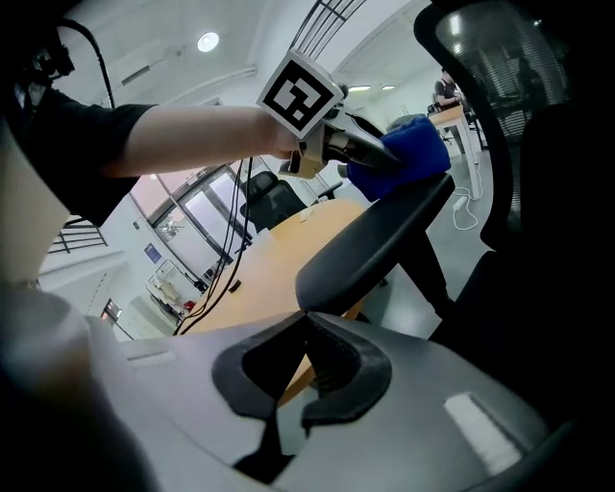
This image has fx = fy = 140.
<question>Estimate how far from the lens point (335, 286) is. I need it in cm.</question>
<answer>11.8 centimeters</answer>
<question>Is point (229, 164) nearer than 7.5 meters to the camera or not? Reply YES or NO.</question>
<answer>YES</answer>
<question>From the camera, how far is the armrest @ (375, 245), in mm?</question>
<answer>129 millimeters</answer>
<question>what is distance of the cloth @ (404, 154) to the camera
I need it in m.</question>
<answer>0.150 meters</answer>
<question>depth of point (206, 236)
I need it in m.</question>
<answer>3.416 meters</answer>
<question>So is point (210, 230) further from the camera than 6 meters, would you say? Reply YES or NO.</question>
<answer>NO</answer>
